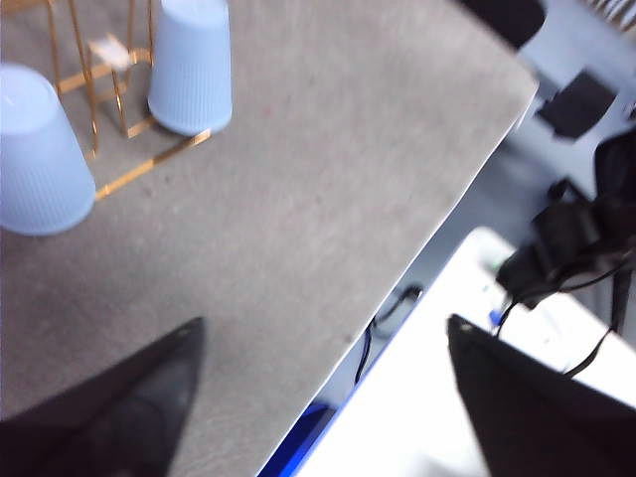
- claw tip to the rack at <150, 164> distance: 40 cm
